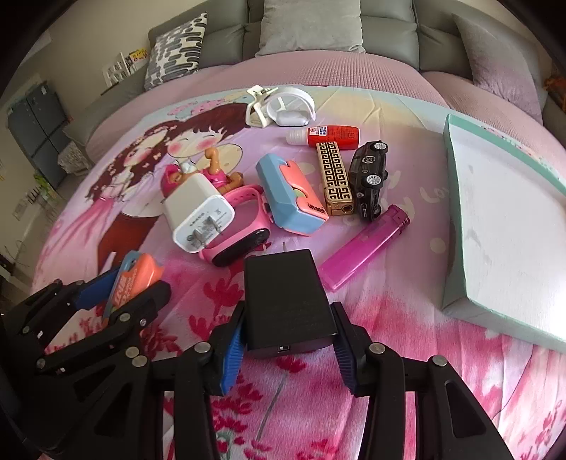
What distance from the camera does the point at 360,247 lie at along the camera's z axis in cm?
13.6

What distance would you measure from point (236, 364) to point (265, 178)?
0.384 feet

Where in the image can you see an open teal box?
[502,212]

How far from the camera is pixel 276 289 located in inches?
4.16

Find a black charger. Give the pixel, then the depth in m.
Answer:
(288, 301), 0.101 m

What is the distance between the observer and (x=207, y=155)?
0.559ft

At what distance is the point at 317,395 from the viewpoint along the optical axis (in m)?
0.097

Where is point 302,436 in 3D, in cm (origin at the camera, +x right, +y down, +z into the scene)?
(0.9, 10.0, 8.5)

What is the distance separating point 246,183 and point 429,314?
180 mm

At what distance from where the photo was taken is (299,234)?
0.509 ft

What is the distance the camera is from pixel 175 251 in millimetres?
163

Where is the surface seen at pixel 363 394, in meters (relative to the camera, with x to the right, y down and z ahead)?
(0.028, 0.052, 0.063)

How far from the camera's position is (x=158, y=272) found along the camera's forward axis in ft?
0.430

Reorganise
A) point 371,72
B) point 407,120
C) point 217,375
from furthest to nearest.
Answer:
point 371,72 > point 407,120 > point 217,375

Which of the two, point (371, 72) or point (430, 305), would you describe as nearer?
point (430, 305)

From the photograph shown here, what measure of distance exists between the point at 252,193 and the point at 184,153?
0.152 metres

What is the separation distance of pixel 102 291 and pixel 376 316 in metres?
0.193

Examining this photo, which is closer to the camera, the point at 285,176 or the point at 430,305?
the point at 430,305

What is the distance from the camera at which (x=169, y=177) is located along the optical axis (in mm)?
168

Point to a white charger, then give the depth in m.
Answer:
[198,216], 0.124 m
